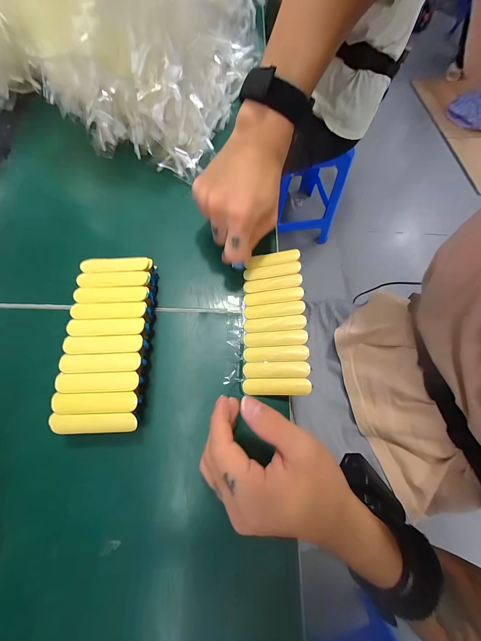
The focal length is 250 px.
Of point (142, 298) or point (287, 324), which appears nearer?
point (142, 298)

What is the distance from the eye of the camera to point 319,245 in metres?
1.268

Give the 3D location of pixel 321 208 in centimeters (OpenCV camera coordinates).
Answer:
(40.6, -56.3, 126.3)

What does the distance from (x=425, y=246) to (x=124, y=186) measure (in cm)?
143.9

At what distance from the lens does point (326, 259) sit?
1291 mm

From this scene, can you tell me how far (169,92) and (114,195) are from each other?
13.9 centimetres

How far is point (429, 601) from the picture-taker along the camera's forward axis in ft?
0.548

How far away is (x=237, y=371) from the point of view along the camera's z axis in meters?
0.244

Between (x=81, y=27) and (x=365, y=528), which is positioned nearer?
(x=365, y=528)

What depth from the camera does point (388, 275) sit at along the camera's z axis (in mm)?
1295

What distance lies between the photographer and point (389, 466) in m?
0.375

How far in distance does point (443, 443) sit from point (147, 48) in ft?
1.886

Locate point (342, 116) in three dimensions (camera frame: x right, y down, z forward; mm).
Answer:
(281, -563, 693)

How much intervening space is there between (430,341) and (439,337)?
0.50 inches

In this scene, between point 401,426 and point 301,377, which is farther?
point 401,426

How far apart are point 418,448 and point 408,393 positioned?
0.078 meters

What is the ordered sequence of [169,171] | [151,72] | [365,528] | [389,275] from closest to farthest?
[365,528] < [151,72] < [169,171] < [389,275]

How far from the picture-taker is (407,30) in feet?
1.897

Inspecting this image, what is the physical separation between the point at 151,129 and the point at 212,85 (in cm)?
12.4

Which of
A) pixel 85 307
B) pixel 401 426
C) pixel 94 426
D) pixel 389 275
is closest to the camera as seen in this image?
pixel 94 426

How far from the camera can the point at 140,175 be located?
33.1 centimetres

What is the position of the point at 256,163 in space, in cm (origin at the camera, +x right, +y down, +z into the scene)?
(1.4, -13.7, 22.0)

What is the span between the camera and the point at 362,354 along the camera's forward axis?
41.7 centimetres
